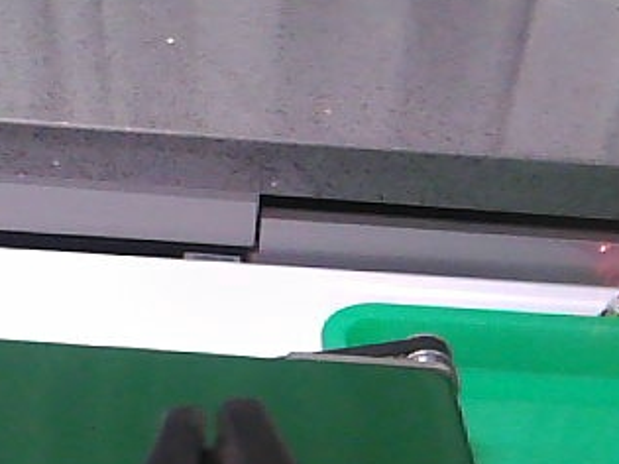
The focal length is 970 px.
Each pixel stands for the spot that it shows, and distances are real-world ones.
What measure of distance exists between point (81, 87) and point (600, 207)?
346 millimetres

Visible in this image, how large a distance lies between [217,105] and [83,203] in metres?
0.111

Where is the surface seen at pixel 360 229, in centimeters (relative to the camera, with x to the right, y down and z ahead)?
(3.4, -0.2, 65.5)

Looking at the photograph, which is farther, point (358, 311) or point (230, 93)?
point (230, 93)

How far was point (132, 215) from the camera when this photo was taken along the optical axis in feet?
2.094

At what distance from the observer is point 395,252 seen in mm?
665

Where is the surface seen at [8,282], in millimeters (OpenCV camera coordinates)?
(-191, 32, 601)

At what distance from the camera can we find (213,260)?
65.4 cm

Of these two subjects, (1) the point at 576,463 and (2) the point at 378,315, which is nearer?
(1) the point at 576,463

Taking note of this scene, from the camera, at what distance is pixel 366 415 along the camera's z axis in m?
0.426

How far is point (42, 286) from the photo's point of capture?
0.601m

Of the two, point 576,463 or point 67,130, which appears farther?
point 67,130

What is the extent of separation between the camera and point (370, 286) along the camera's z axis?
0.646 m

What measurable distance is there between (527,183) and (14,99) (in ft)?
1.090

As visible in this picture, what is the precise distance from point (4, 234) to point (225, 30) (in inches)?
9.87

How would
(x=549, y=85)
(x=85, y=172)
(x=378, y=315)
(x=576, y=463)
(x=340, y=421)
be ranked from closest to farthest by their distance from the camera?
1. (x=340, y=421)
2. (x=576, y=463)
3. (x=378, y=315)
4. (x=85, y=172)
5. (x=549, y=85)

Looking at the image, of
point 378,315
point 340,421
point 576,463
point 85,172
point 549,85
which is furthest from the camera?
point 549,85

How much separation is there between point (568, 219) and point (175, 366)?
0.332 metres

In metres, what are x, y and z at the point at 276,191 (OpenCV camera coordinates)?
(-0.021, -0.026, 0.621)

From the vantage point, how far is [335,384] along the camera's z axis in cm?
44.1

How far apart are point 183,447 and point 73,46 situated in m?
0.650

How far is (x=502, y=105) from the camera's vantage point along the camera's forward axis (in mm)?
689

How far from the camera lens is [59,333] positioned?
563 mm
